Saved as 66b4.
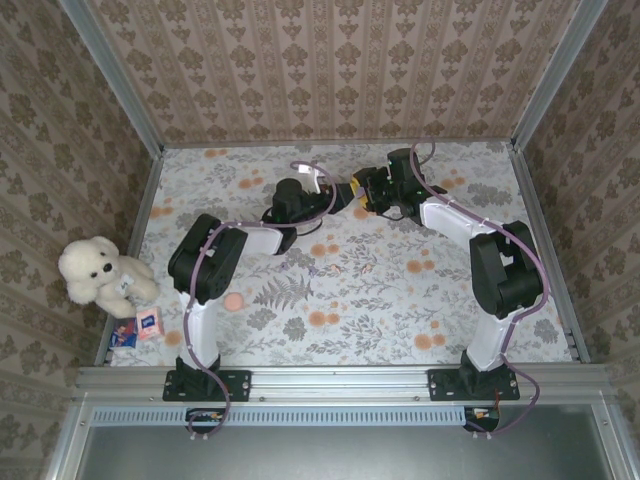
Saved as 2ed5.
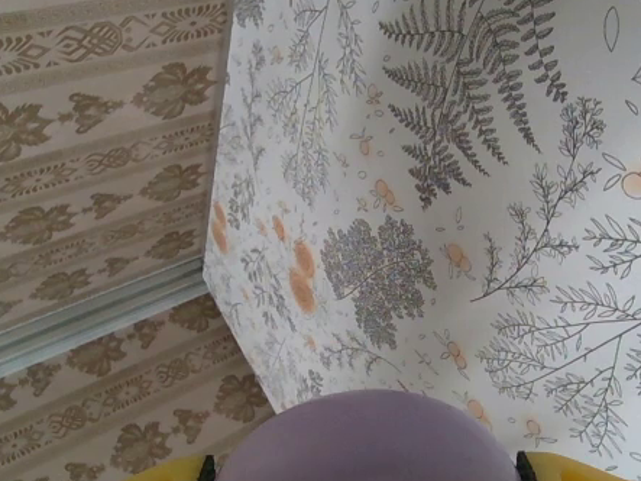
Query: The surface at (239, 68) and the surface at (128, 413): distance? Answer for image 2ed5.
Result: Measured in 3D, the distance from the surface at (239, 68) to the surface at (128, 413) is 489 mm.
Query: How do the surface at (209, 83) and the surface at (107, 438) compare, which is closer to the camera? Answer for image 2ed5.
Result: Looking at the surface at (209, 83) and the surface at (107, 438), what sits nearer the lens is the surface at (209, 83).
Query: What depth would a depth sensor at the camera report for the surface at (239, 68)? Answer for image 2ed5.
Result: From the lens, the surface at (239, 68) is about 420 mm away.
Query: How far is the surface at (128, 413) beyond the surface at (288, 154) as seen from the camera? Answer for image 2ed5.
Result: The camera's distance to the surface at (128, 413) is greater than its distance to the surface at (288, 154) by 319 mm.
